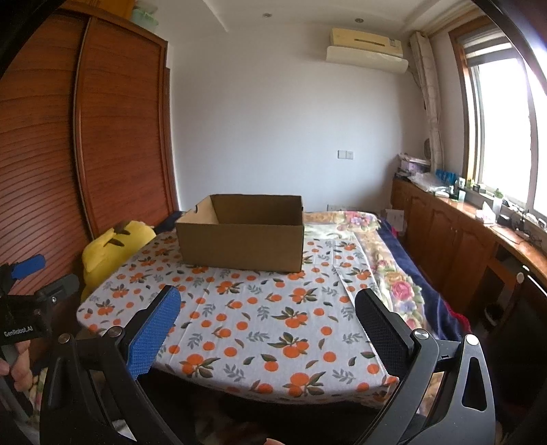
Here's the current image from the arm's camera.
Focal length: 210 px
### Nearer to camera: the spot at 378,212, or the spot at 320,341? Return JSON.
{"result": "spot at 320,341"}

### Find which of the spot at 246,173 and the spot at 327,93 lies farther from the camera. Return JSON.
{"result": "spot at 246,173"}

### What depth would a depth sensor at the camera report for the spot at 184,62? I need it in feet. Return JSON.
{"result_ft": 5.7}

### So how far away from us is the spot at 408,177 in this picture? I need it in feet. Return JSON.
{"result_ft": 5.6}

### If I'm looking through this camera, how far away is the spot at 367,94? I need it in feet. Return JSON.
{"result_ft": 5.6}

